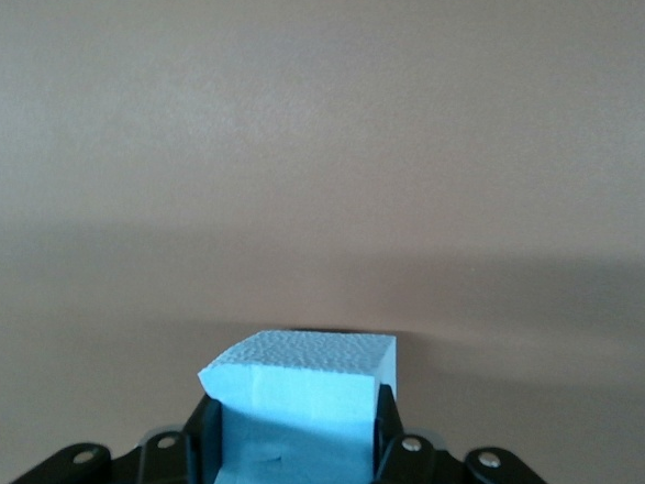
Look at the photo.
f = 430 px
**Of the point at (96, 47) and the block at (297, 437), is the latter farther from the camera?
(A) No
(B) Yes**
A

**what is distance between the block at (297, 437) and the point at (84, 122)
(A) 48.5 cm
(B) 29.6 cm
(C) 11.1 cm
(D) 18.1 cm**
D

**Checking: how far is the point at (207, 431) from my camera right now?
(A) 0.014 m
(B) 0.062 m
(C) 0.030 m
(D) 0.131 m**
D

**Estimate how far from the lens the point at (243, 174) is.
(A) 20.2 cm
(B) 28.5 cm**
A

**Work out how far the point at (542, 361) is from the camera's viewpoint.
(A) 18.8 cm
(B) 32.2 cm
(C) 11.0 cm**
A

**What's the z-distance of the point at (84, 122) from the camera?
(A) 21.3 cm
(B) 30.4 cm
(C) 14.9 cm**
A

